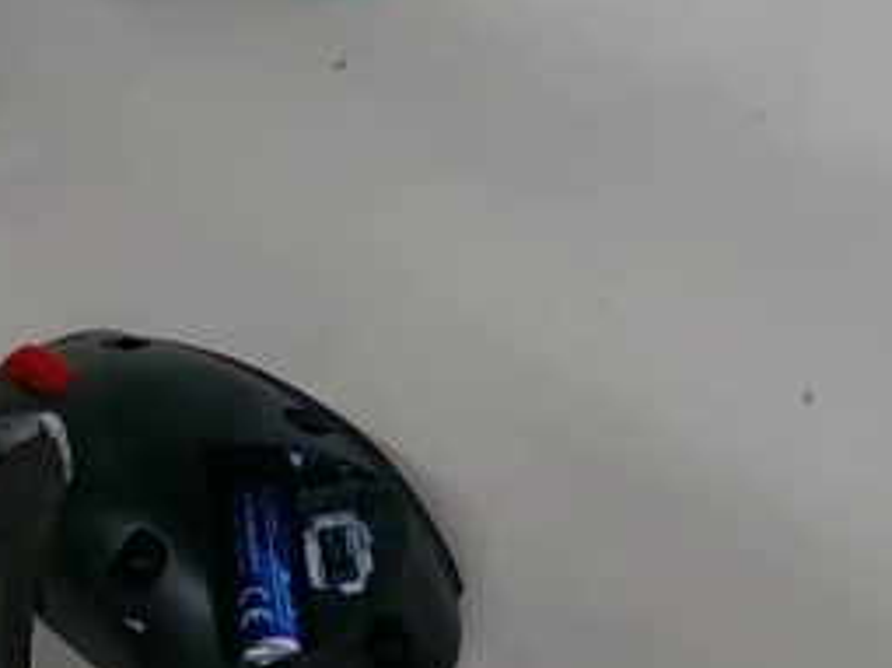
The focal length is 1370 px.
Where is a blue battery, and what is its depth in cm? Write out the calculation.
Location: (267, 617)
Edge pixels: (269, 480), (269, 666)
Apparent size = 666 - 480 = 186 px
True size ≈ 3.1 cm
Depth = focal length · true size / apparent size = 1370 · 3.1 / 186 = 22.8 cm
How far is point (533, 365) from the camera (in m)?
0.282
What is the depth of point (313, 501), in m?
0.225
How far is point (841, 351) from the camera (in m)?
0.284
